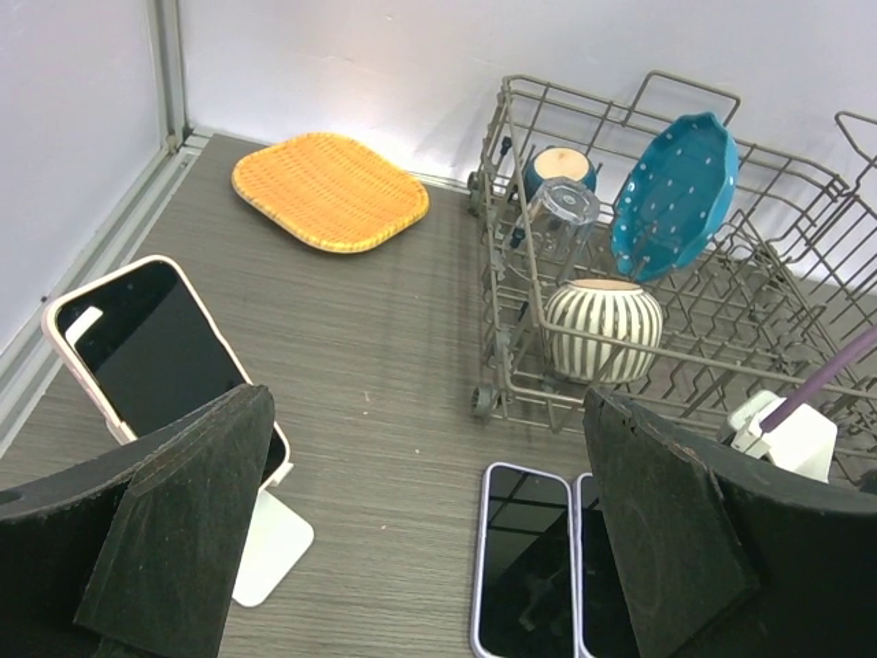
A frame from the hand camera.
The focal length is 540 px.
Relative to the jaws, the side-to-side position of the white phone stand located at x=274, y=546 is 10.9 cm left.
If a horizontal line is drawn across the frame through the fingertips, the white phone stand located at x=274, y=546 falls below it.
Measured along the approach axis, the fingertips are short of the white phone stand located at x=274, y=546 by 4.0 cm.
